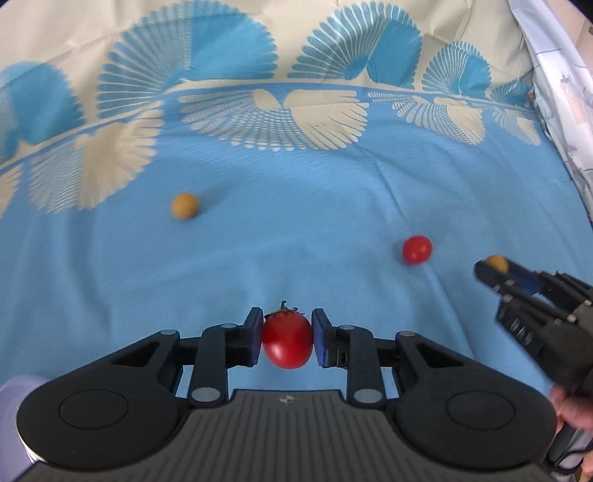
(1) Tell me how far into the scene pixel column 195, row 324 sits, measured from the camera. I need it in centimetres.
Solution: 21.1 cm.
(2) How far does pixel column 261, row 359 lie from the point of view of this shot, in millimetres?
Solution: 202 mm.
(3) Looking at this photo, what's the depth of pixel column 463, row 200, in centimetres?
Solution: 30.2 cm.
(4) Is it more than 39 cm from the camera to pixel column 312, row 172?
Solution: No.
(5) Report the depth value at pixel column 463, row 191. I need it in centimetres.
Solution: 31.1 cm.
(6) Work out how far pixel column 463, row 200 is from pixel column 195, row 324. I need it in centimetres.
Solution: 33.9 cm.
